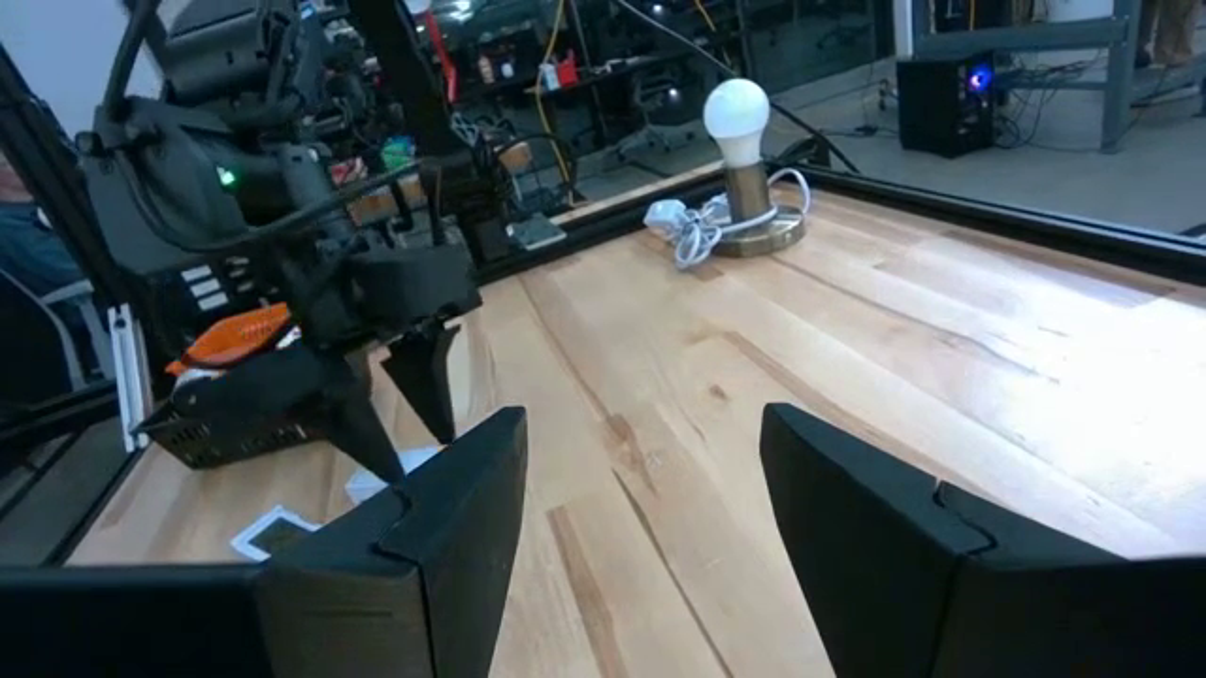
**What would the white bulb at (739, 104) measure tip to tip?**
8.0 cm.

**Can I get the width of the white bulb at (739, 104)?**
5.6 cm.

